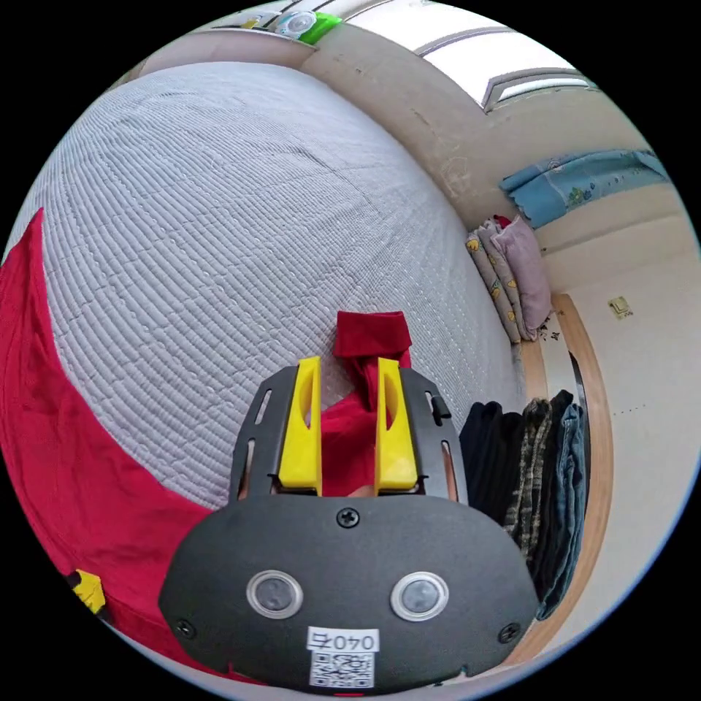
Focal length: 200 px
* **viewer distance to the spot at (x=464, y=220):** 103 cm.
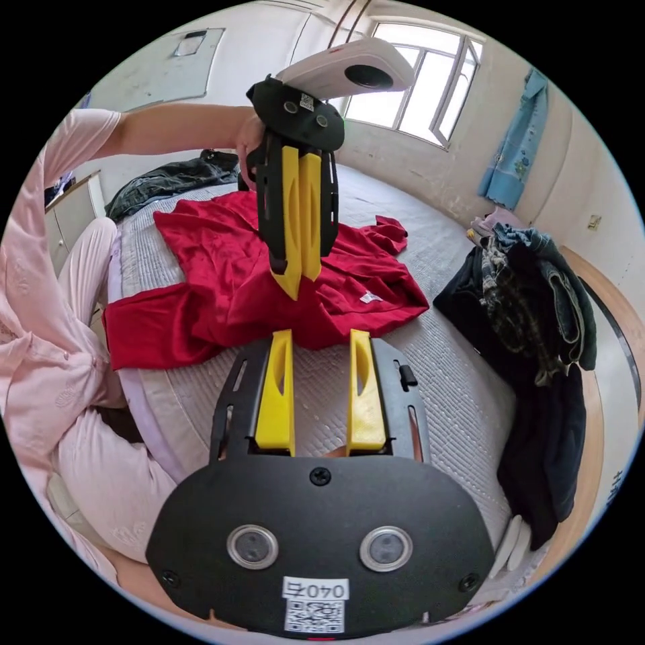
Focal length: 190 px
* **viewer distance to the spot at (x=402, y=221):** 76 cm.
